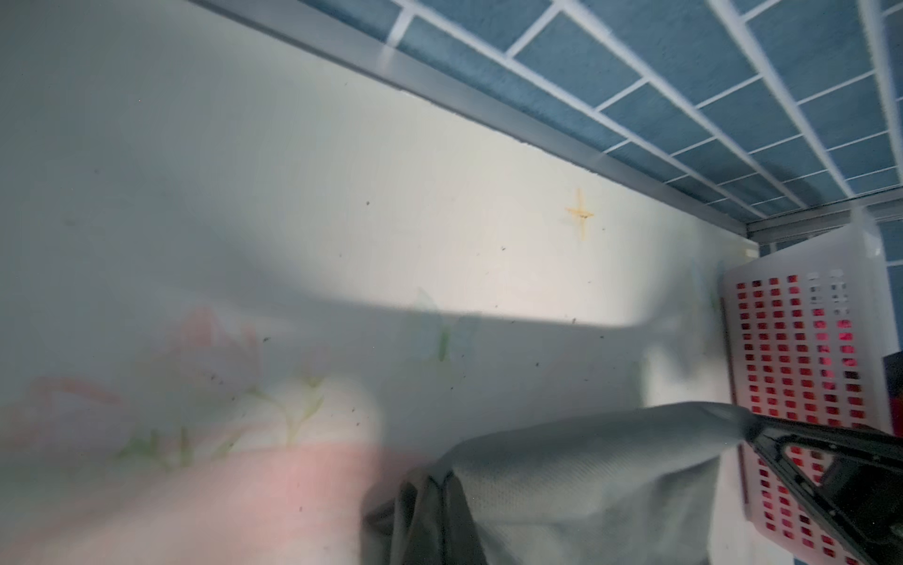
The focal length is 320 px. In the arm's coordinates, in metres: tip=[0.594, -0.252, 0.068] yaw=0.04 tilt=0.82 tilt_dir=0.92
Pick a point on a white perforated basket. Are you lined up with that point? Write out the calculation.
White perforated basket: pixel (807, 301)
Spot straight below the gripper: (369, 449)
Error right in the image ~ 0.416 m
Error up in the image ~ 0.084 m
Image right, in the arm's axes = (cos(yaw), sin(yaw)) = (cos(0.04), sin(0.04)) = (0.999, 0.040)
Image up, in the arm's axes = (-sin(yaw), cos(yaw)) = (-0.040, 0.999)
Move = error right * image right + error up * image up = 0.416 * (0.999, 0.040) + 0.084 * (-0.040, 0.999) = (0.412, 0.101) m
Goal = tip + move = (0.594, -0.252) + (0.412, 0.101) = (1.006, -0.151) m
Length of the move = sqrt(0.412**2 + 0.101**2) = 0.424 m
Lined up (within 0.02 m)? 0.424 >= 0.02, so no
